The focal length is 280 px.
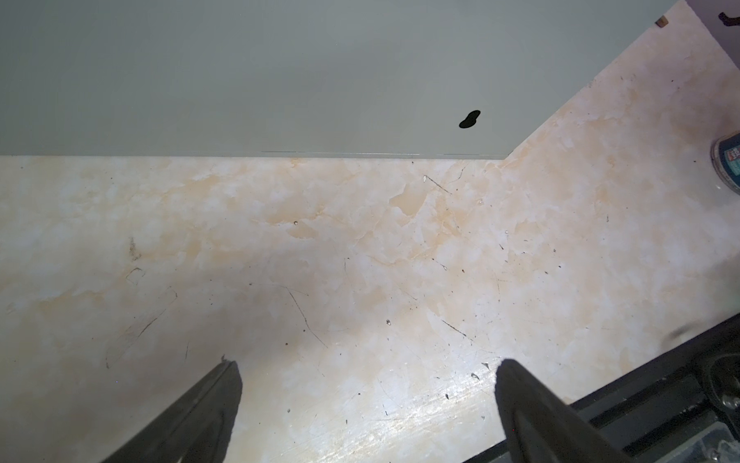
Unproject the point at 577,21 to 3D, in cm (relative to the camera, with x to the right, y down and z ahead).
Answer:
(12.2, -11.6, 16.1)

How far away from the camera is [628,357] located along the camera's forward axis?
0.916ft

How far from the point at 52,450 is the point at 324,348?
8.11 inches

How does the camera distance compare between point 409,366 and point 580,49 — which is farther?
point 409,366

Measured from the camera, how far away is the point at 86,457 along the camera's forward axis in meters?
0.206

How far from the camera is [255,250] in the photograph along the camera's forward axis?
0.842 feet

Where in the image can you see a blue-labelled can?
(736, 166)

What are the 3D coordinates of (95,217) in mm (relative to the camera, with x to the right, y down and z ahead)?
(-251, -12, 246)

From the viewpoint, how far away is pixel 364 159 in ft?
0.965

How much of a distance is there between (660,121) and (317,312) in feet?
1.594

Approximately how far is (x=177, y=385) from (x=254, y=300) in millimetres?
82

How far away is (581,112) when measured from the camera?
0.349m

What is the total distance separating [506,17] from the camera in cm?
15.5

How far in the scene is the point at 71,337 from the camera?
0.728 feet

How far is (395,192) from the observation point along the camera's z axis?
290mm

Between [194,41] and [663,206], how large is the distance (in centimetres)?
48.6

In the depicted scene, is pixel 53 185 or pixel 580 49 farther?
pixel 53 185

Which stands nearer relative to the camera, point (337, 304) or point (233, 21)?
point (233, 21)
